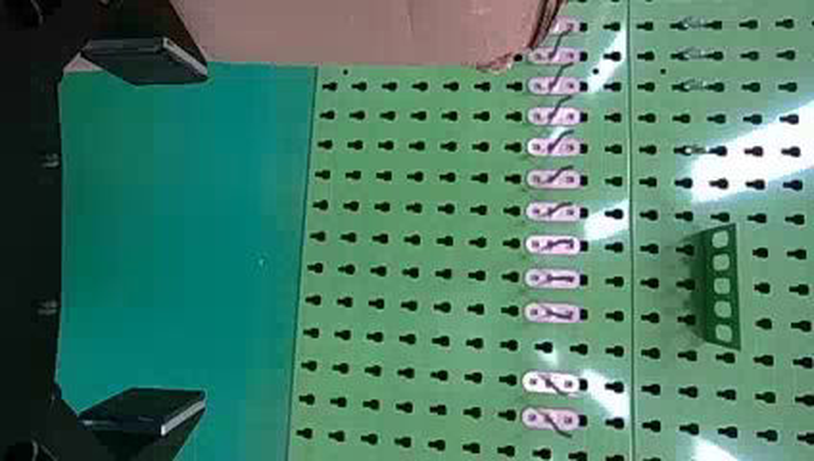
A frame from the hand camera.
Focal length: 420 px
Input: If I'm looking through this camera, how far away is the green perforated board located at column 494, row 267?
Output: 0.714 m.
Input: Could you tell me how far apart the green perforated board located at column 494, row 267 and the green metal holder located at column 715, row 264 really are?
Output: 0.349 m.
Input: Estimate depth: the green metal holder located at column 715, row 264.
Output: 0.658 m.
